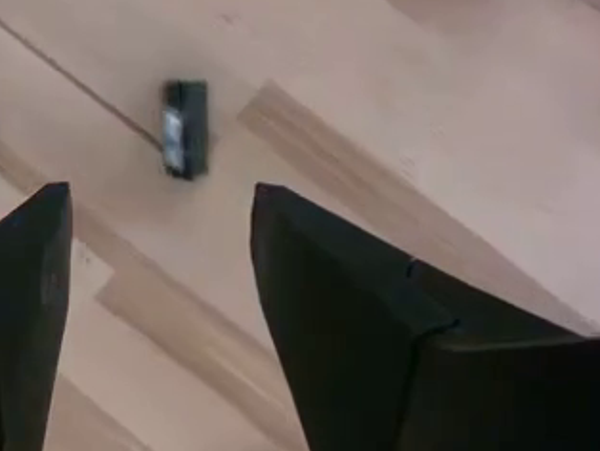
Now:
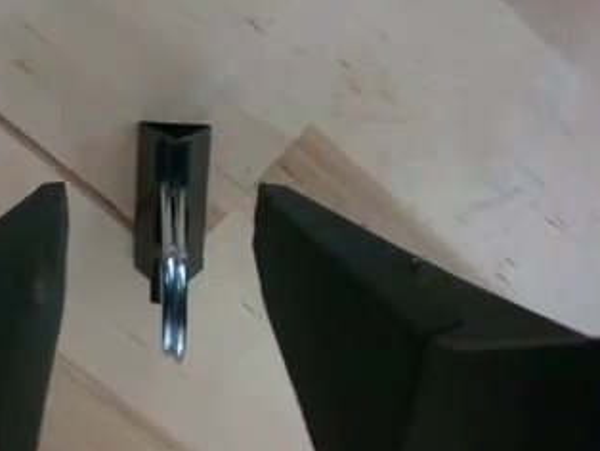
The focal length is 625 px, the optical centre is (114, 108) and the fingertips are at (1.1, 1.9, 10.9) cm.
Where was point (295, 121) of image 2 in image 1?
[258, 76]
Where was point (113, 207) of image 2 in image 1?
[149, 136]
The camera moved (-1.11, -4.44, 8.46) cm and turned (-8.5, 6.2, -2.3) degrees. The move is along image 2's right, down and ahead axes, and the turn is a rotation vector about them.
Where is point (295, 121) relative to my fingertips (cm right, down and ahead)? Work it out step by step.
In image 1: (258, 76)
Lens distortion: small
Without the rotation = (258, 76) rotated by (8.5, -6.2, 2.3) degrees = (193, -12)
Parallax in y = -12 − 121 = -133 px
Pixels from centre = -12 − 108 = -120 px
Depth = (focal length × move down − pixels from centre × move ahead) / parallax = (625 × (-4.44) − (-120) × 8.46) / (-133) = (-2775 − (-1015.2)) / (-133) = -1759.8 / (-133) = 13.2 cm
Right of the camera = (x − centre x) × depth / focal length = (295 − 114) × 13.2 / 625 = 3.8 cm
Down from the camera = (y − centre y) × depth / focal length = (121 − 108) × 13.2 / 625 = 0.3 cm
From the fingertips = (right, down, depth) − fingertips = (3.8, 0.3, 13.2) − (1.1, 1.9, 10.9) = (2.7, -1.6, 2.3) cm
Between the fingers? no
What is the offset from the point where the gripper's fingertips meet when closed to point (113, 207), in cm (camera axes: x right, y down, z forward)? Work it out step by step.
In image 1: (149, 136)
Lens distortion: small
Without the rotation = (149, 136) rotated by (8.5, -6.2, 2.3) degrees = (82, 43)
Parallax in y = 43 − 207 = -164 px
Pixels from centre = 43 − 108 = -65 px
Depth = (focal length × move down − pixels from centre × move ahead) / parallax = (625 × (-4.44) − (-65) × 8.46) / (-164) = (-2775 − (-549.9)) / (-164) = -2225.1 / (-164) = 13.6 cm
Right of the camera = (x − centre x) × depth / focal length = (113 − 114) × 13.6 / 625 = 0.0 cm
Down from the camera = (y − centre y) × depth / focal length = (207 − 108) × 13.6 / 625 = 2.2 cm
From the fingertips = (right, down, depth) − fingertips = (0.0, 2.2, 13.6) − (1.1, 1.9, 10.9) = (-1.1, 0.3, 2.7) cm
Between the fingers? no
